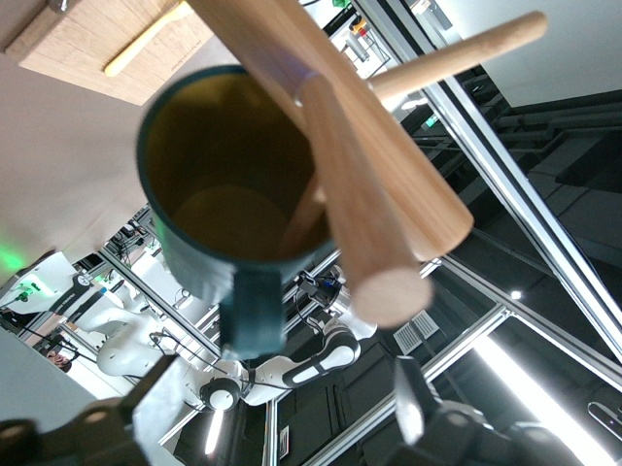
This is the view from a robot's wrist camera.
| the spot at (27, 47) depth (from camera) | 34 centimetres |
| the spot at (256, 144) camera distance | 16 centimetres |
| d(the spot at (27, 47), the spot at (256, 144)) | 32 centimetres |
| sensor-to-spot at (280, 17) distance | 10 centimetres |
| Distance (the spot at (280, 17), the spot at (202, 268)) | 8 centimetres |
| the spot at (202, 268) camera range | 13 centimetres |
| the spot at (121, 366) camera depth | 104 centimetres |
